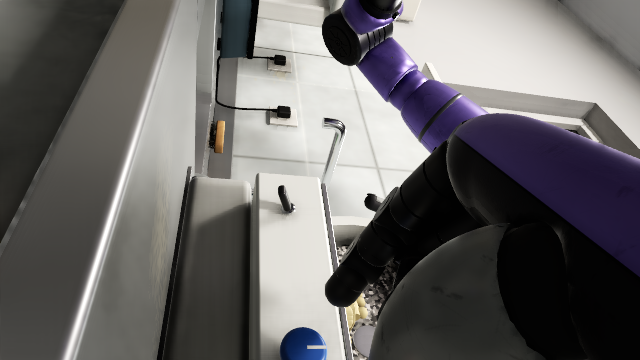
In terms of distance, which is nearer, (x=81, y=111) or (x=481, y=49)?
(x=81, y=111)

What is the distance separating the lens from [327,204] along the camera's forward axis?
421mm

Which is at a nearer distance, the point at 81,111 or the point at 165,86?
the point at 81,111

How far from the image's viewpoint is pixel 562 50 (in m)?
2.217

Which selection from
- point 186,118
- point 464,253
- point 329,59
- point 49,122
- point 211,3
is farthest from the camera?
point 329,59

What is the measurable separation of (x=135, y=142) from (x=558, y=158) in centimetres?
16.9

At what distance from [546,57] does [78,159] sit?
233.1 centimetres

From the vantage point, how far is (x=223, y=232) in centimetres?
41.9

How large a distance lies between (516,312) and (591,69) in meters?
2.427

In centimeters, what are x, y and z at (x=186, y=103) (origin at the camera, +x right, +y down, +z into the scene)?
(-12.6, -7.2, 41.4)

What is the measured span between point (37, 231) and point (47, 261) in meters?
0.014

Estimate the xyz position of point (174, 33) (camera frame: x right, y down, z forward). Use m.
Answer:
(-0.097, -0.097, 0.293)

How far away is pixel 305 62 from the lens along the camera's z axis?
1582mm

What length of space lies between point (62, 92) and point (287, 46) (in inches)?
57.24

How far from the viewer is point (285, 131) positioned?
4.175ft

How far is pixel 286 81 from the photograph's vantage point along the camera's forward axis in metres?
1.465

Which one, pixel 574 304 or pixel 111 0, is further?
pixel 111 0

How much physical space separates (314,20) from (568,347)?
4.656ft

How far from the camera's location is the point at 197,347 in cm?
33.7

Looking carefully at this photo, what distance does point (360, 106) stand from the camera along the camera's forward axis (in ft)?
4.756

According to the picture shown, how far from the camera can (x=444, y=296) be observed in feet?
0.415

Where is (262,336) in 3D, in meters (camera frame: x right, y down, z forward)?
(-0.041, 0.112, 0.314)

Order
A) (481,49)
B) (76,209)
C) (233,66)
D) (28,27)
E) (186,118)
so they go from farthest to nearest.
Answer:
(481,49) → (233,66) → (186,118) → (28,27) → (76,209)
